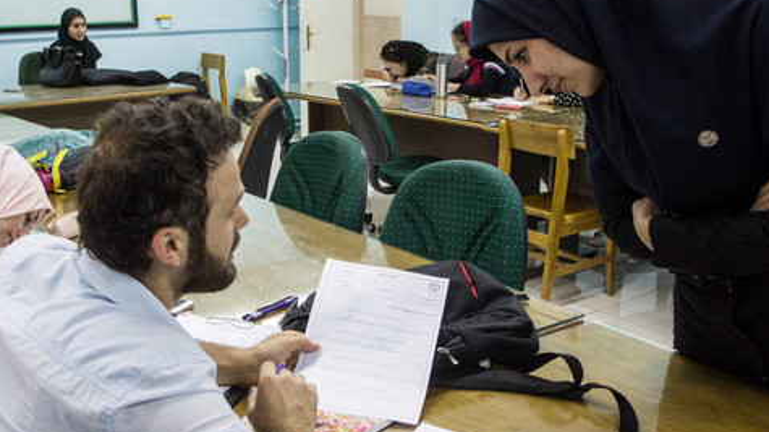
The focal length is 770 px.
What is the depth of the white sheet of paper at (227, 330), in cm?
146.5
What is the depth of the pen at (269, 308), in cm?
159.7
